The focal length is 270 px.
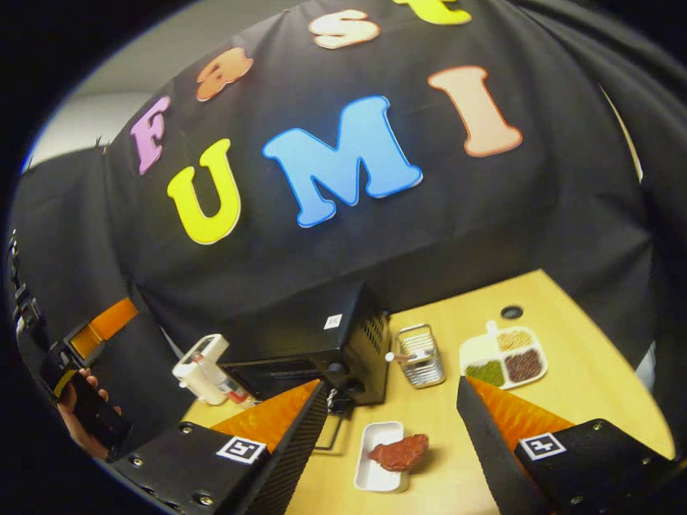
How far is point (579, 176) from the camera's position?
42.9 cm

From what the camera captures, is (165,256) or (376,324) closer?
(376,324)

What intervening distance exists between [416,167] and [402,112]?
170mm

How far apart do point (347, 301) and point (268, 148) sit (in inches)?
19.83

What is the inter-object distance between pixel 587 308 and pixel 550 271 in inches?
7.02

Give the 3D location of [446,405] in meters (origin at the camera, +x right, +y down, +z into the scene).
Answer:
(0.170, 0.295, 0.364)

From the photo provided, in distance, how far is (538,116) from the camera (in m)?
0.430

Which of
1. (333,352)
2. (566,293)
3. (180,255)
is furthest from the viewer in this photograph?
(180,255)

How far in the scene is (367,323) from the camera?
0.513 meters

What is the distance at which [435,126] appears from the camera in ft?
1.757

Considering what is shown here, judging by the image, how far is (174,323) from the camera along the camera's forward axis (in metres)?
0.832

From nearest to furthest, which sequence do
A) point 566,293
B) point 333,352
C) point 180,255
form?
point 333,352, point 566,293, point 180,255

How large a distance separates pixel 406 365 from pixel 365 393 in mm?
103

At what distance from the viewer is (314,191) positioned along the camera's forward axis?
2.187 ft

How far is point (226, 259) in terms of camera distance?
0.789m

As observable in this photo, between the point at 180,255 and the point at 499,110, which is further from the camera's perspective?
the point at 180,255

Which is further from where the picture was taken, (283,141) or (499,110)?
(283,141)

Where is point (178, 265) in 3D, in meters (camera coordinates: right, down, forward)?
(-0.612, 0.020, 0.826)

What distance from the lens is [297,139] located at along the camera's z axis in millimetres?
621

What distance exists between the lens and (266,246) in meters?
0.747

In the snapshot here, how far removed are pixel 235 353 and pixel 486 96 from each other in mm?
903

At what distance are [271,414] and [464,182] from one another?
0.642 m

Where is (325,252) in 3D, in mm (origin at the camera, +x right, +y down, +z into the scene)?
(-50, -17, 716)
